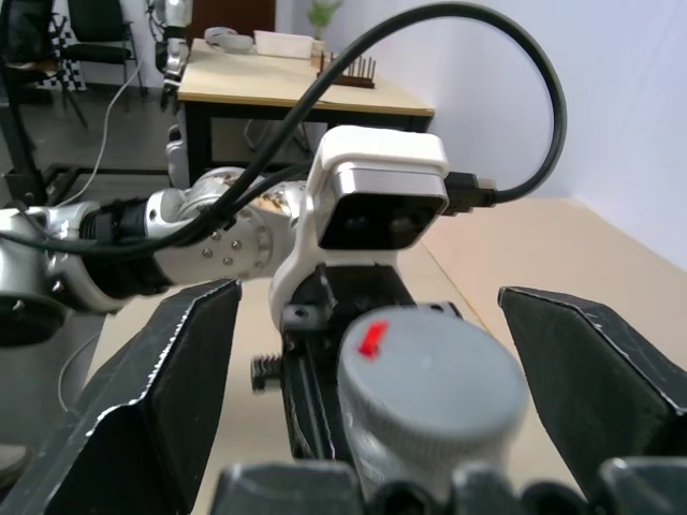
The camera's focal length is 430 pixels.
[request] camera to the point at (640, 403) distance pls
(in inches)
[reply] 2.4
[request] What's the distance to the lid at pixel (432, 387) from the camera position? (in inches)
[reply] 3.8
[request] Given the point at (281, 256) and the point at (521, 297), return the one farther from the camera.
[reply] point at (281, 256)
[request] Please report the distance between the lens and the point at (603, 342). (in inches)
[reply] 2.7
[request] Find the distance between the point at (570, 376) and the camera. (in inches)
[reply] 3.0
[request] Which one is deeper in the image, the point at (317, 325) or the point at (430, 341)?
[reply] point at (317, 325)
